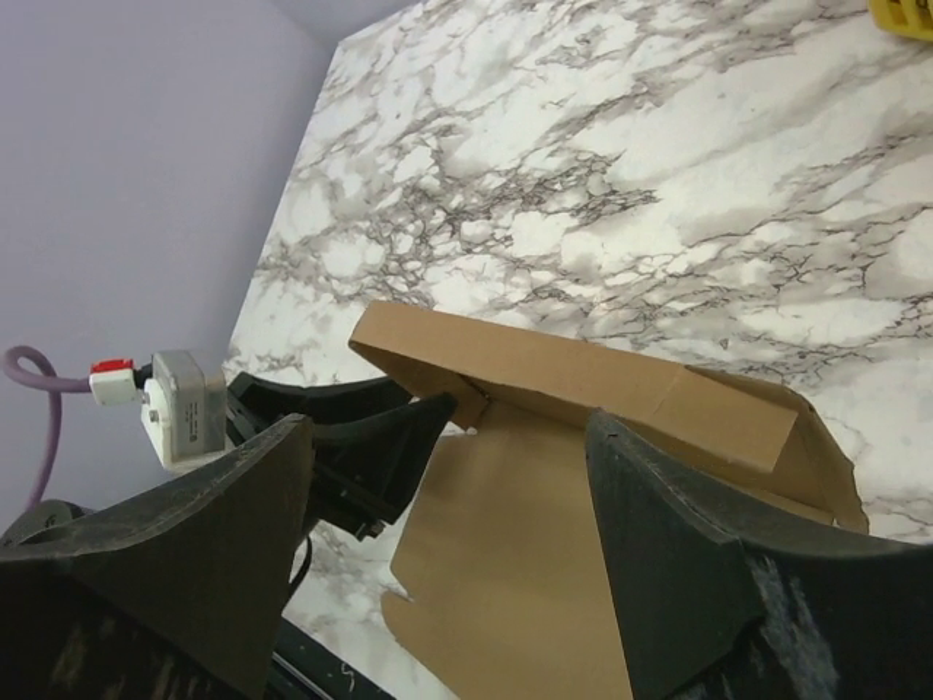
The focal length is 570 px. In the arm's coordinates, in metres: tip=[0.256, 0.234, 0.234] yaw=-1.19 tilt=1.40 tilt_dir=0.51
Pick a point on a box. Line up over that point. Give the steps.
Box: at (506, 613)
Spot straight below the gripper: (718, 537)
Gap right in the picture ≈ -0.138 m
Gap up in the picture ≈ -0.030 m
Picture right, in the arm's axes = (cos(yaw), sin(yaw)) = (cos(-1.19), sin(-1.19)) = (0.372, -0.928)
Picture up, in the arm's axes = (-sin(yaw), cos(yaw)) = (0.928, 0.372)
Move = gap right × picture right + gap up × picture up = -0.138 × (0.372, -0.928) + (-0.030) × (0.928, 0.372) = (-0.079, 0.117) m
Target = tip + move = (0.256, 0.234) + (-0.079, 0.117) = (0.177, 0.351) m
Distance to move = √((-0.079)² + 0.117²) = 0.141 m
Lined up before the move (within 0.02 m)? 0.141 ≥ 0.02, so no
